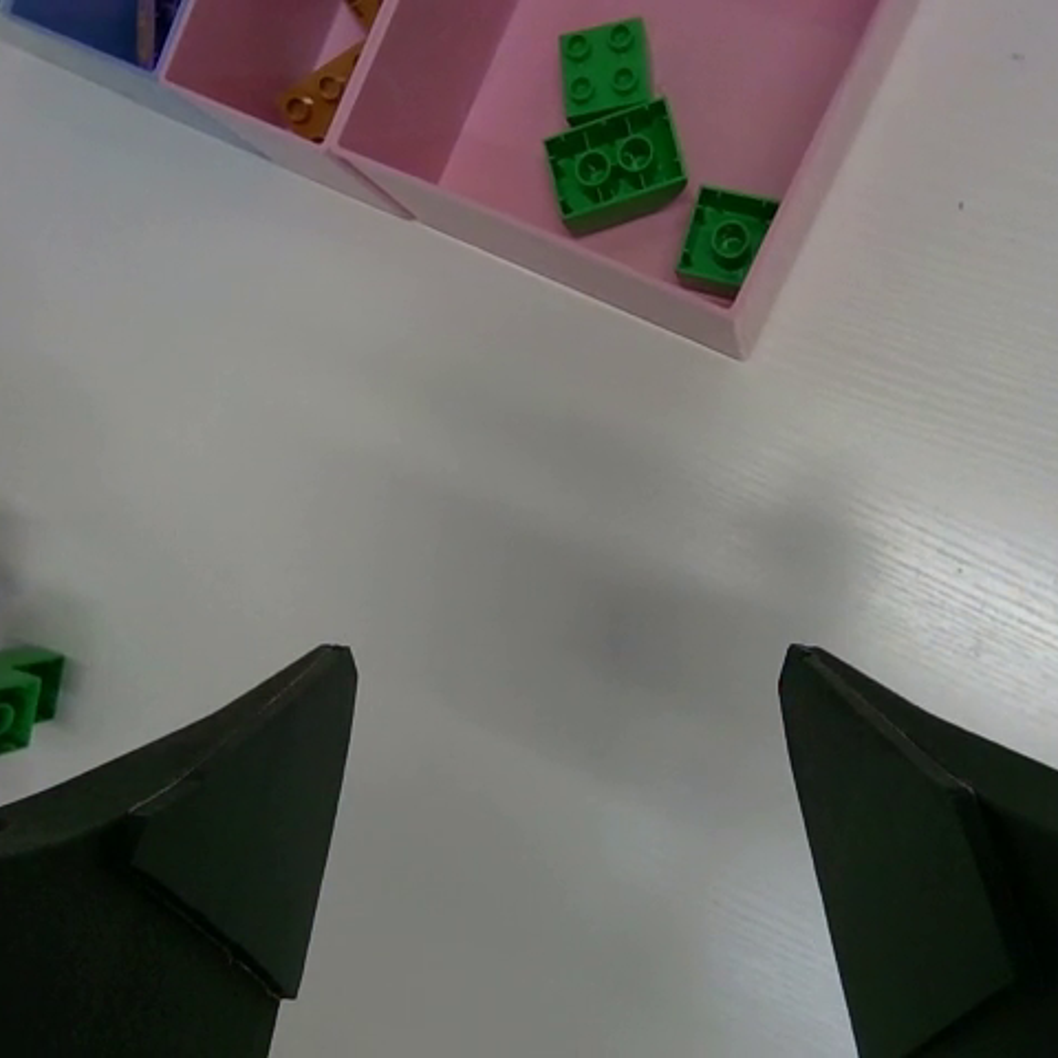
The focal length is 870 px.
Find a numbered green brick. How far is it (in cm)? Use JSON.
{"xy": [602, 56], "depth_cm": 31.6}
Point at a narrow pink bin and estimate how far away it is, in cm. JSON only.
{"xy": [770, 82], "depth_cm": 31.7}
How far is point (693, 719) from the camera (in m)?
0.330
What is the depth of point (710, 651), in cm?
32.8
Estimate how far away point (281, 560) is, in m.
0.371
